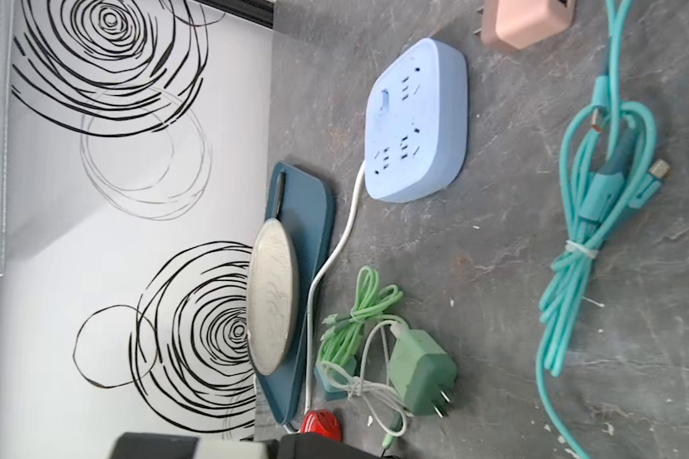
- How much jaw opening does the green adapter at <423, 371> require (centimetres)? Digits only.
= 5.1
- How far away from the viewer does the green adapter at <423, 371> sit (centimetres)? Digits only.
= 28.4
